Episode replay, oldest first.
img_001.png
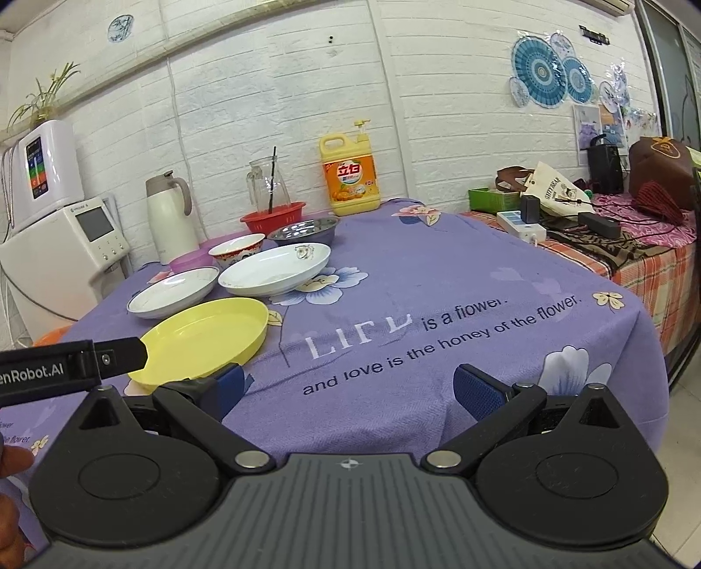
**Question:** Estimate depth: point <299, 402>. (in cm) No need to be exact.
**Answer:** 24

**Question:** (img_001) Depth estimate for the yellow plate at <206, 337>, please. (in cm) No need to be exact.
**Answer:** 36

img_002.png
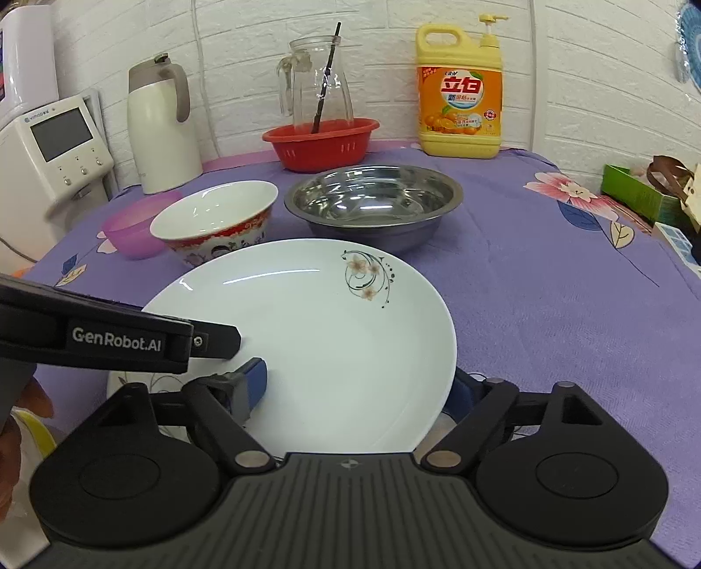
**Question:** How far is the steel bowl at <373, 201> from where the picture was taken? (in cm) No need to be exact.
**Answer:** 30

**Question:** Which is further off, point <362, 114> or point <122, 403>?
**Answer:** point <362, 114>

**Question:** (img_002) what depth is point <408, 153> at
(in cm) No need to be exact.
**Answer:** 52

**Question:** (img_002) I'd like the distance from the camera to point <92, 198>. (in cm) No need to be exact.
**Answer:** 58

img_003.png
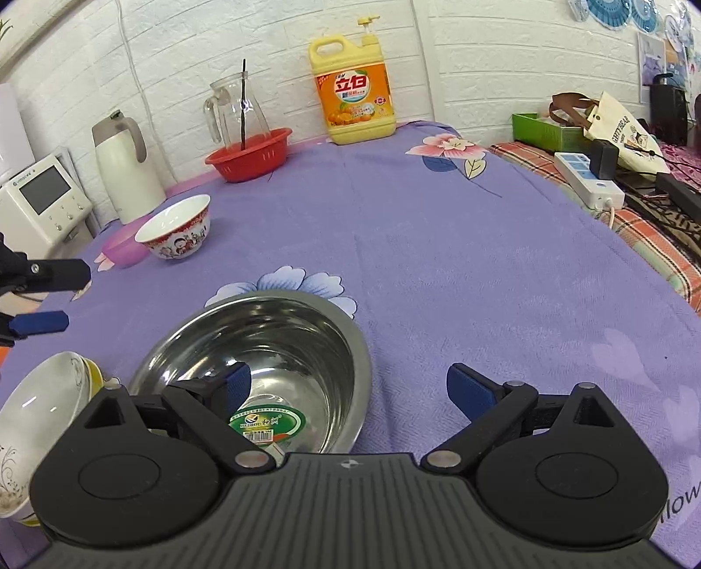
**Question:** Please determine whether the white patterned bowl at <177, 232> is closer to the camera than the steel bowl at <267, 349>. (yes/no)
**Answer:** no

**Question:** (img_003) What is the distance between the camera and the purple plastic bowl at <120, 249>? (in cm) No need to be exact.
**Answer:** 38

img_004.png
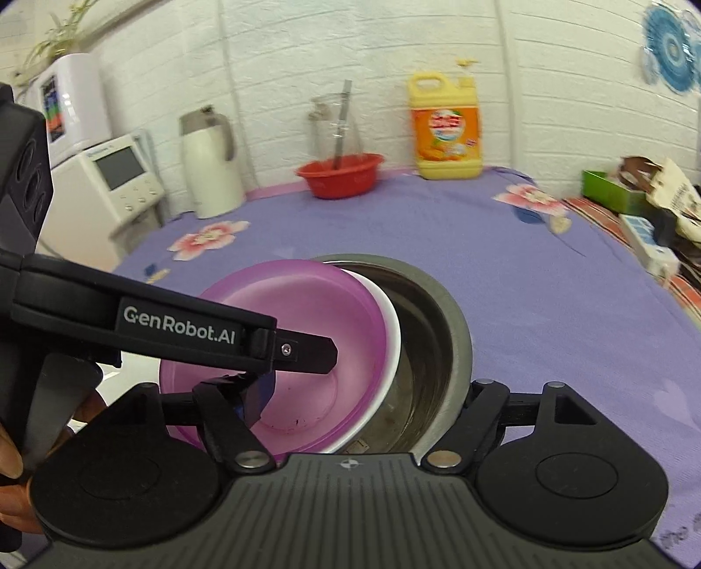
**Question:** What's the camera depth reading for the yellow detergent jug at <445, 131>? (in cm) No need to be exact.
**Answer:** 60

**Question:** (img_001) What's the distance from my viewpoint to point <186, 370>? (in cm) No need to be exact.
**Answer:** 30

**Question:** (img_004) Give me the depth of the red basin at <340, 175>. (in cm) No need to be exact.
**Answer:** 59

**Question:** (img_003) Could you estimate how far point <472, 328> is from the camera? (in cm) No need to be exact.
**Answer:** 20

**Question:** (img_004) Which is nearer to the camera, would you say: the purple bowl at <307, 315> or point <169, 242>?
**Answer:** purple bowl at <307, 315>

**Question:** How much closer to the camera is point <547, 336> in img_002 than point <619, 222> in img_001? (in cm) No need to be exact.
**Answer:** 50

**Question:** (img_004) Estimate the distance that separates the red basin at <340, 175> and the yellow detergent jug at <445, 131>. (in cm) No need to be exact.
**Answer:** 24

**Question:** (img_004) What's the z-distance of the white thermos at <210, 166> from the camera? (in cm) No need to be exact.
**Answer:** 65

